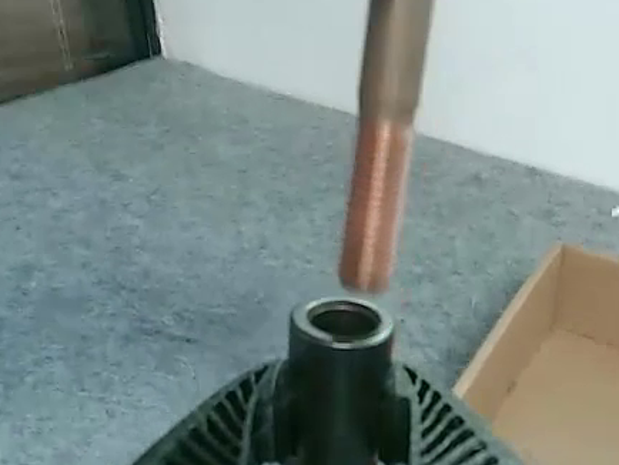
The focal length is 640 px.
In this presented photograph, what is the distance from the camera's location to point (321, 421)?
114 mm

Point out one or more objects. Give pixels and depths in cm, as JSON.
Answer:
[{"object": "black sleeve", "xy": [343, 390], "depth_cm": 11.1}]

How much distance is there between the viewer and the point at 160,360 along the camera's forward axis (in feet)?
1.08

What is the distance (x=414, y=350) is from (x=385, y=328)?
0.22 m

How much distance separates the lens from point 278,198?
1.550 ft

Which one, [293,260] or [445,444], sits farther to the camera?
[293,260]

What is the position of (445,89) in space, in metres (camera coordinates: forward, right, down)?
(0.526, 0.112, -0.118)

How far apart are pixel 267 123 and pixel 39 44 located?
286 mm

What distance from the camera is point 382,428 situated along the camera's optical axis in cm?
11.6

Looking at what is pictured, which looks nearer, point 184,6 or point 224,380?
point 224,380

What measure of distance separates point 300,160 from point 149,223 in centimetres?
13.9

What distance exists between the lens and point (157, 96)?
0.67 meters

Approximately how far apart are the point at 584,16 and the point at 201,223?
0.30 metres

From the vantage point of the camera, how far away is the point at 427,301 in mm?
355

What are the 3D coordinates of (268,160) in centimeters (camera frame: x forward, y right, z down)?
(53.2, -3.3, -5.9)

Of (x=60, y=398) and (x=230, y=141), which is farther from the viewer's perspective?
(x=230, y=141)

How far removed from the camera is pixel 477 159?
513 mm

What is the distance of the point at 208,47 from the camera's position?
0.72 meters
